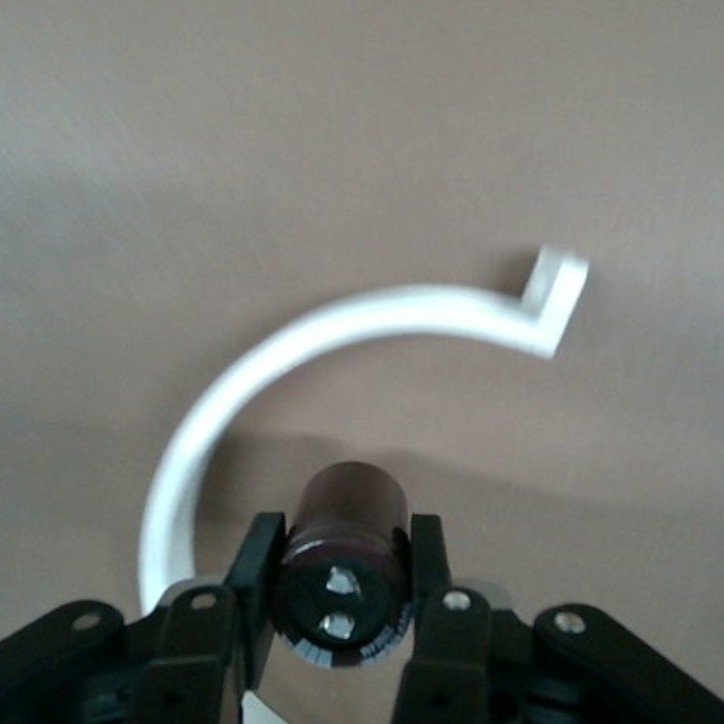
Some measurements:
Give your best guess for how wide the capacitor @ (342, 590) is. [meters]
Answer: About 0.026 meters.
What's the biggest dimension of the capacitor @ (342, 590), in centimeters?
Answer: About 4.9 centimeters.
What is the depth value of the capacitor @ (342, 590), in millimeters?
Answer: About 131 millimeters.
